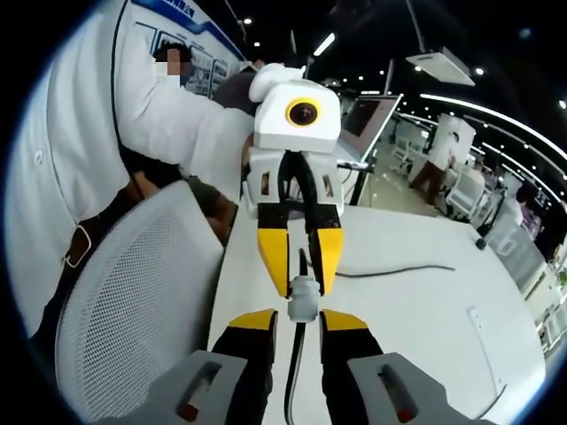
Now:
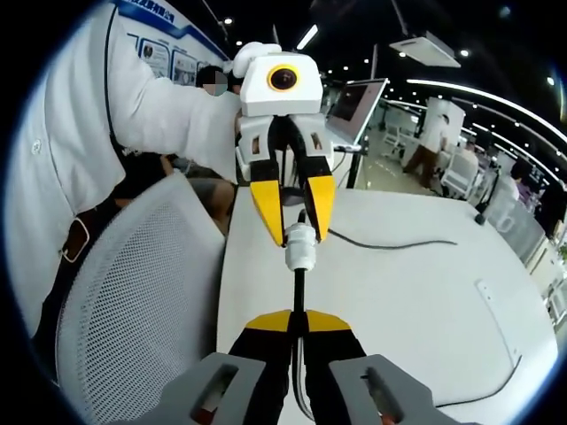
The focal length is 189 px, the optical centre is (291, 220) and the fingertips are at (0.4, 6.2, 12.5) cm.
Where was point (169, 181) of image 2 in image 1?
[172, 191]
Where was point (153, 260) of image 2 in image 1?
[152, 267]
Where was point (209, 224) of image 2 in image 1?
[209, 234]
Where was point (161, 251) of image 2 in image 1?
[160, 259]
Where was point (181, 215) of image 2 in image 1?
[181, 224]
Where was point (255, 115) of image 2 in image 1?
[267, 147]
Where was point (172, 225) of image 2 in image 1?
[172, 233]
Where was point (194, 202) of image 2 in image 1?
[195, 212]
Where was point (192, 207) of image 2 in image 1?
[193, 217]
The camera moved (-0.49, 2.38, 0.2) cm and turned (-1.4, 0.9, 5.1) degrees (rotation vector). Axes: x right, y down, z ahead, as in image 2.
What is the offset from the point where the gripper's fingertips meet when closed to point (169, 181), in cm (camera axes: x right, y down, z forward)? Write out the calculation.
Match in image 1: (172, 191)
Lens distortion: too large to triangulate
Depth ~ 24.1 cm
Right of the camera ~ -18.6 cm
Down from the camera ~ -6.0 cm
Offset = (right, down, depth) - fingertips = (-18.6, -6.0, 24.1) - (0.4, 6.2, 12.5) = (-19.0, -12.2, 11.6) cm
Between the fingers? no
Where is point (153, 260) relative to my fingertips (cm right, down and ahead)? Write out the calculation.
Match in image 1: (152, 267)
Lens distortion: too large to triangulate
Depth ~ 19.4 cm
Right of the camera ~ -18.0 cm
Down from the camera ~ 5.2 cm
Offset = (right, down, depth) - fingertips = (-18.0, 5.2, 19.4) - (0.4, 6.2, 12.5) = (-18.4, -1.0, 6.9) cm
Between the fingers? no
